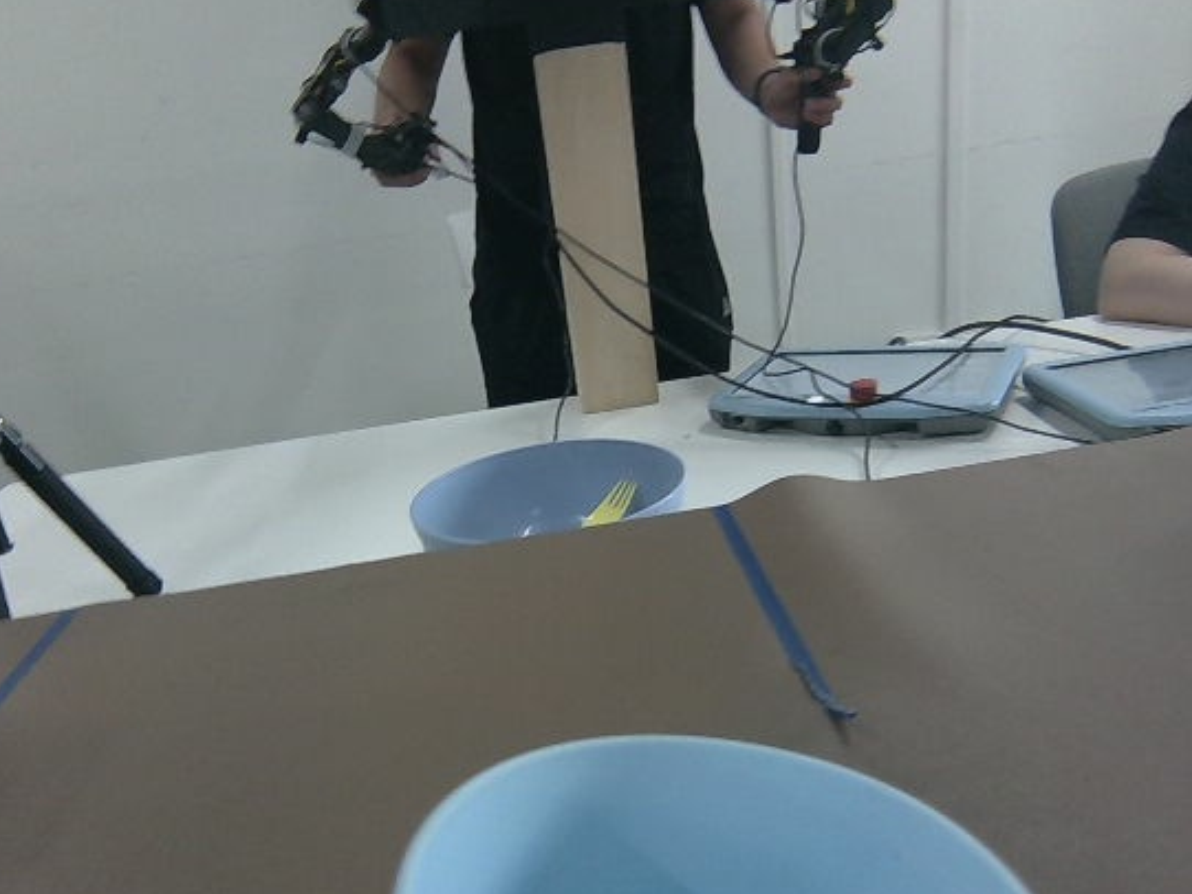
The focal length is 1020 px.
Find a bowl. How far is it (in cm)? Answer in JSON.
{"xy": [538, 489], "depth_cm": 80.2}
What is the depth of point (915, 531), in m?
0.561
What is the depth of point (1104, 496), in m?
0.570
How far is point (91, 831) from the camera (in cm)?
41.0
